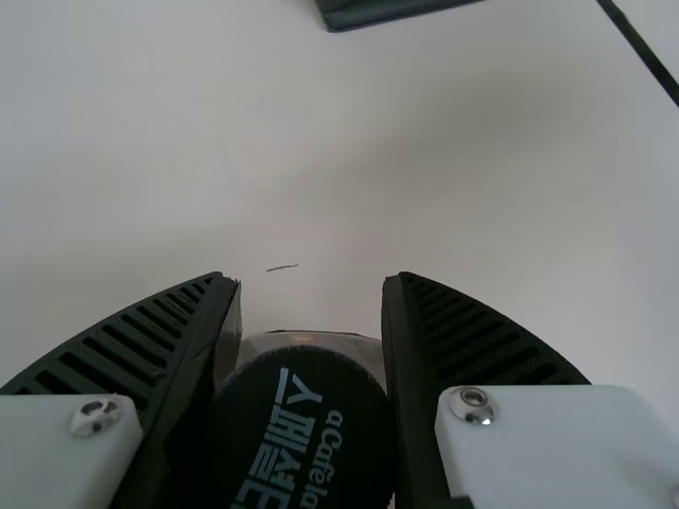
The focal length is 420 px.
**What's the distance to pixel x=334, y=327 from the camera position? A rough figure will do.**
Its depth is about 29 cm.

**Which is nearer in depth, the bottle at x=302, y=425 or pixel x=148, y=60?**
It's the bottle at x=302, y=425.

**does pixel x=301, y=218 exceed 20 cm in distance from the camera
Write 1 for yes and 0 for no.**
1

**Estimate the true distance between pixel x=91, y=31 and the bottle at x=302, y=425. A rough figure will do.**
~40 cm

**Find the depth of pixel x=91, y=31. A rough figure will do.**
35 cm from the camera.

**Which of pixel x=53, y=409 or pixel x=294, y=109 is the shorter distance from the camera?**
I'd say pixel x=53, y=409.

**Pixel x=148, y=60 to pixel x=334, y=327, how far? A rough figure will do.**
They're about 27 cm apart.

